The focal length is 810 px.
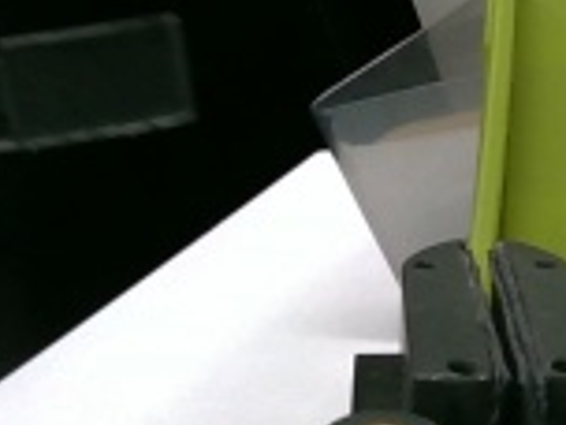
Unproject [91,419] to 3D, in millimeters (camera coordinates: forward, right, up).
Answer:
(415, -93, -103)

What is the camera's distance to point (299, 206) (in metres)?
0.575

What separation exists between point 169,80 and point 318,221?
0.335 metres

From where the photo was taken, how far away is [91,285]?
1207mm

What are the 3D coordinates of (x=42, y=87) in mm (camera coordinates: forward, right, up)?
(197, -53, 28)

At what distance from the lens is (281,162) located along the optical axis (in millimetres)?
1409

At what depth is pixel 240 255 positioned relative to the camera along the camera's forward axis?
540 mm

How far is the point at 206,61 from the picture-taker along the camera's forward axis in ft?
4.381

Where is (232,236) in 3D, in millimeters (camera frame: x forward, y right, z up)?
(587, -33, -18)

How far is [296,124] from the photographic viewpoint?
142.4cm

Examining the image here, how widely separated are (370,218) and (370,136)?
4.3 cm

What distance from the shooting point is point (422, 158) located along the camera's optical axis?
290mm

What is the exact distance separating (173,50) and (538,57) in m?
0.084

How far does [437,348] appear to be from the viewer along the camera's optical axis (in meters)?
0.079

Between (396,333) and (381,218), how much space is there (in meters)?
0.052

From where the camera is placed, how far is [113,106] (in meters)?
0.197

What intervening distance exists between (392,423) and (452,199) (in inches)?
9.02

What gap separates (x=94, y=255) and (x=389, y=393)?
1.162 m
